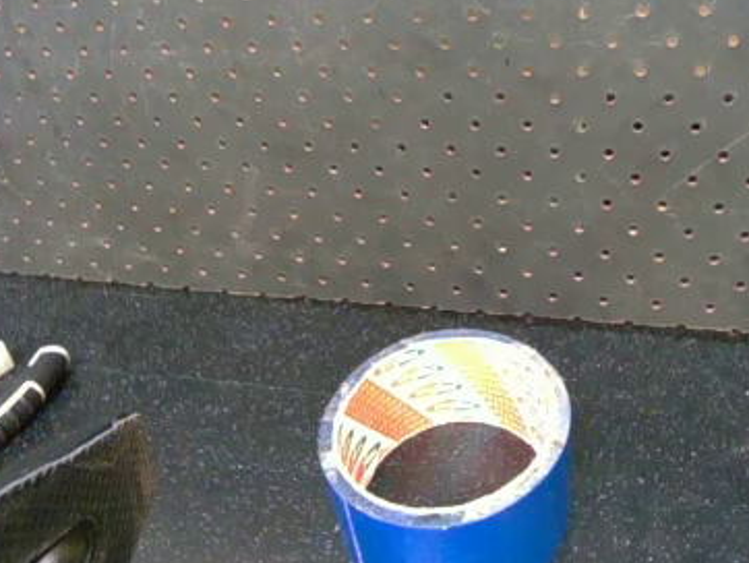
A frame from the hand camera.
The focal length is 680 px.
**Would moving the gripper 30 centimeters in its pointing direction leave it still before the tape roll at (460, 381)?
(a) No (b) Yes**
(a) No

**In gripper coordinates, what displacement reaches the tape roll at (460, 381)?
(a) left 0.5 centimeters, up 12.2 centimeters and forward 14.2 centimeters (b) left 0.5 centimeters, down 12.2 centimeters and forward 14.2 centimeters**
(b) left 0.5 centimeters, down 12.2 centimeters and forward 14.2 centimeters

